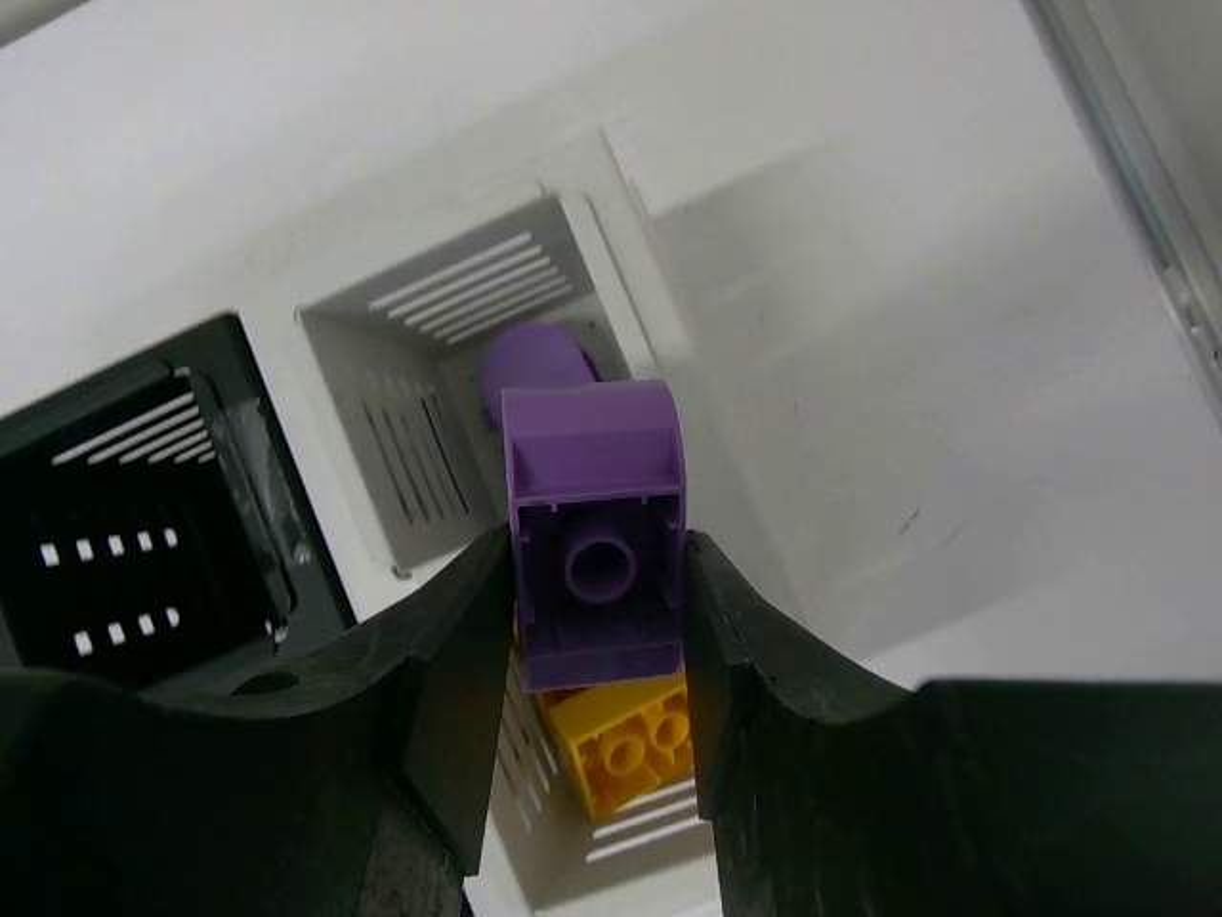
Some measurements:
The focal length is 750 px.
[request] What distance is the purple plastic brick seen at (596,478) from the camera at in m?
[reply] 0.139 m
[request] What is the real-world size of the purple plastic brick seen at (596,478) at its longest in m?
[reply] 0.059 m
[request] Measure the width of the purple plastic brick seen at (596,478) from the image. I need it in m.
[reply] 0.032 m
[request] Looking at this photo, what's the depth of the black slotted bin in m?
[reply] 0.269 m
